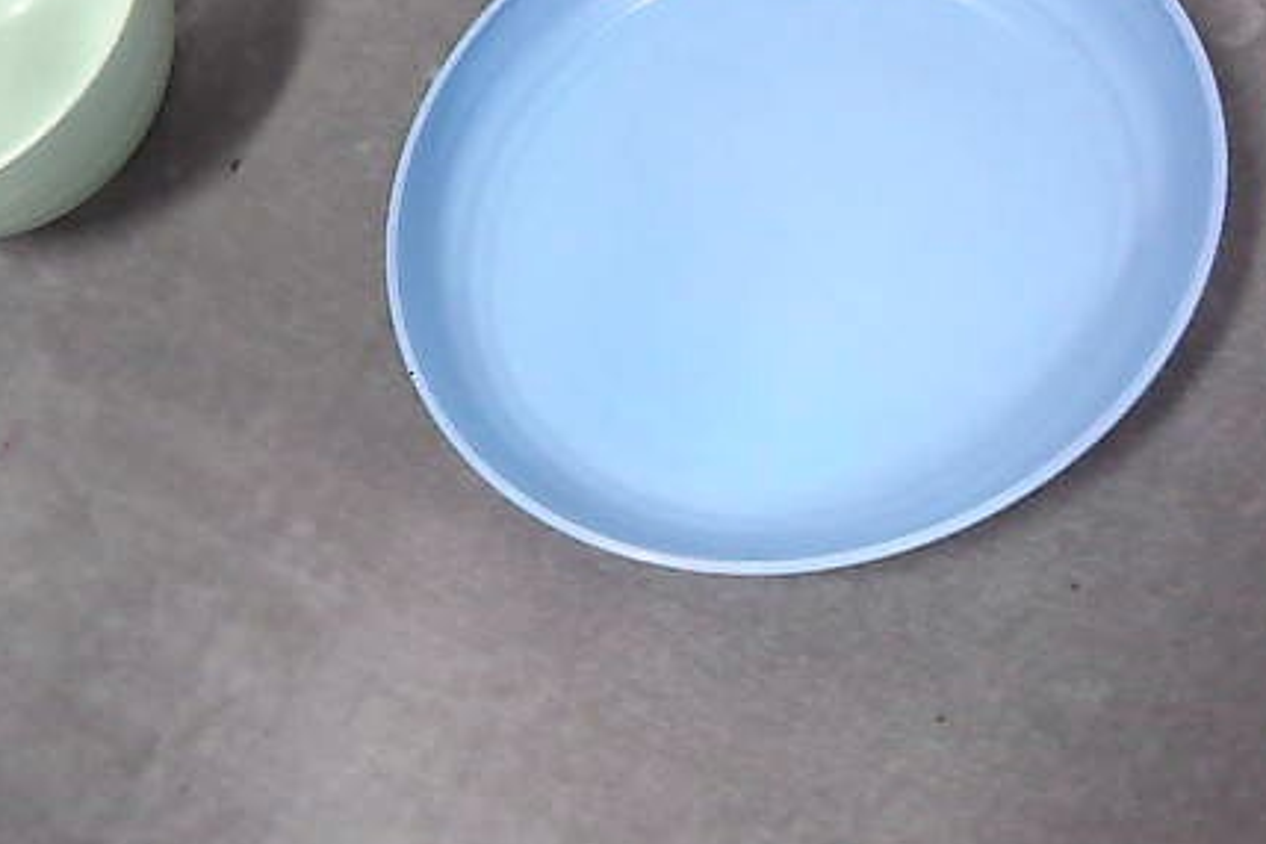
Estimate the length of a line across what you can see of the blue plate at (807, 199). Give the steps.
True size ≈ 20.0 cm
Edges: (391, 224), (1220, 224)
Size in the image = 1220 - 391 = 829 px
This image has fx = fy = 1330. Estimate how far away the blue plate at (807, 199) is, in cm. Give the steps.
Depth = focal length * true size / size in the image = 1330 * 20.0 / 829 = 32.1 cm
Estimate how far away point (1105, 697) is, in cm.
29.7
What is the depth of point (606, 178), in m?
0.369
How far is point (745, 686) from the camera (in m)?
0.322
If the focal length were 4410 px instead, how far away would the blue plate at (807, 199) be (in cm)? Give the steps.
Depth = focal length * true size / size in the image = 4410 * 20.0 / 829 = 106.4 cm
